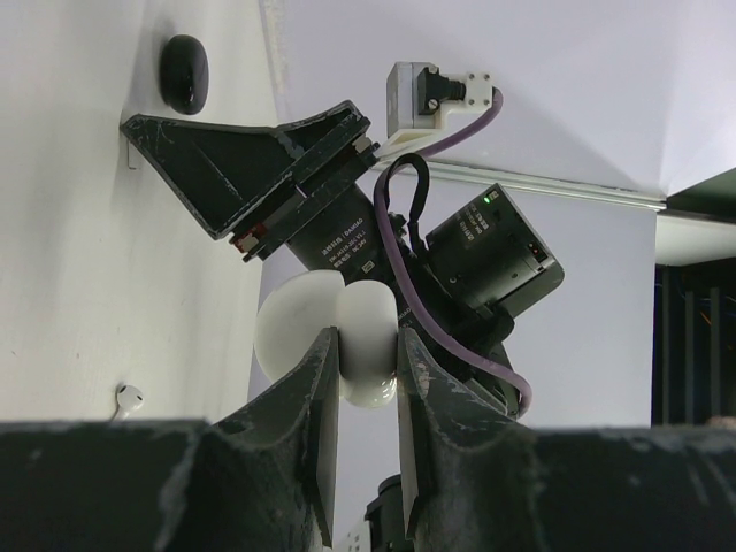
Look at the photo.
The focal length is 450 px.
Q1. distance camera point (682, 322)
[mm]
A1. 2265 mm

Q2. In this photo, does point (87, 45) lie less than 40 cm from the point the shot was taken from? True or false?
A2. true

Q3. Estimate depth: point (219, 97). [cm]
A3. 42.3 cm

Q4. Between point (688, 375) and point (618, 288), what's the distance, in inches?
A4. 61.4 in

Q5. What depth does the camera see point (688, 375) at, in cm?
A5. 219.4 cm

